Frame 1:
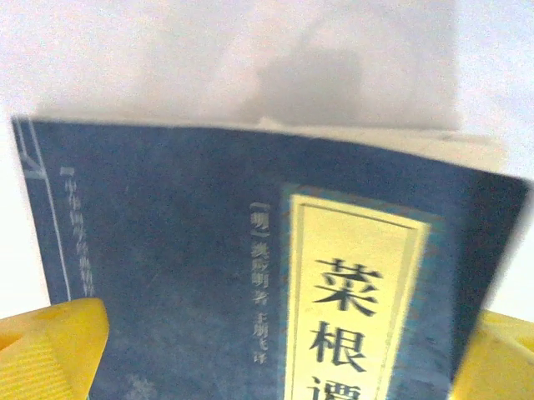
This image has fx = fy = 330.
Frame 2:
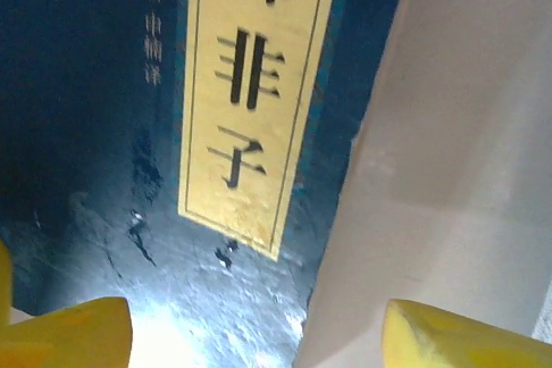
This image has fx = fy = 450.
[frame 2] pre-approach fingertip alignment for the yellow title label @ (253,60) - Left by 0 cm and up by 5 cm
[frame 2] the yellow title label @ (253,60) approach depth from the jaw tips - 2 cm
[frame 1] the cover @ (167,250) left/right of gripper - Left
